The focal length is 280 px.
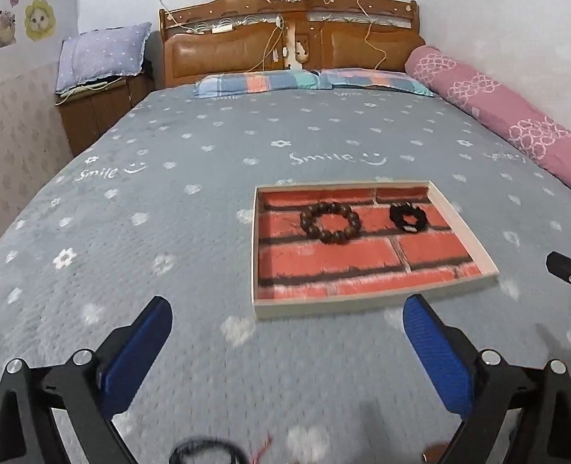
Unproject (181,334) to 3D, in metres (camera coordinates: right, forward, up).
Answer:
(-0.120, 0.296, -0.119)

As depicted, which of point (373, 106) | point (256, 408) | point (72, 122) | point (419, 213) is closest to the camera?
point (256, 408)

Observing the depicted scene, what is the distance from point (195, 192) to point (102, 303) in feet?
0.960

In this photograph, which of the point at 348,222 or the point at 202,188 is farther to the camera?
the point at 202,188

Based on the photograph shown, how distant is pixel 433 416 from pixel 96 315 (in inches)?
16.29

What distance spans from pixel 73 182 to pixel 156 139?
0.304 metres

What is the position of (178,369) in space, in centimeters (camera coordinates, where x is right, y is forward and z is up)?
(-11.4, 26.0, -14.8)

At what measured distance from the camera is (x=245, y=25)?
1434mm

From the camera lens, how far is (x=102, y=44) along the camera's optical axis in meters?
1.193

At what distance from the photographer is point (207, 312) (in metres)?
0.322

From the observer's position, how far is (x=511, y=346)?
248 mm

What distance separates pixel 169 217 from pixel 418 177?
1.711ft

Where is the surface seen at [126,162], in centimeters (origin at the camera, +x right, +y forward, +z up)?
(-43.9, 67.2, 18.7)

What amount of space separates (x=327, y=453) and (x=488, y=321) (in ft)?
0.837

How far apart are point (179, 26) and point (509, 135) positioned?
196.1 cm

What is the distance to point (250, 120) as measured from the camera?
2.961ft

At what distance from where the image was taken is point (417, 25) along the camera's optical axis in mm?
1466

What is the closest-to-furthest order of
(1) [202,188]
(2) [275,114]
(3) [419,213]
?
(3) [419,213] → (1) [202,188] → (2) [275,114]

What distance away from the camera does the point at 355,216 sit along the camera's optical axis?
0.433 m

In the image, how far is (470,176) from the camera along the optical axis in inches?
22.61

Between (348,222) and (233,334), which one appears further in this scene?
(348,222)

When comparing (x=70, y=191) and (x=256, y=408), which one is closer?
(x=256, y=408)

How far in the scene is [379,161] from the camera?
0.633 m
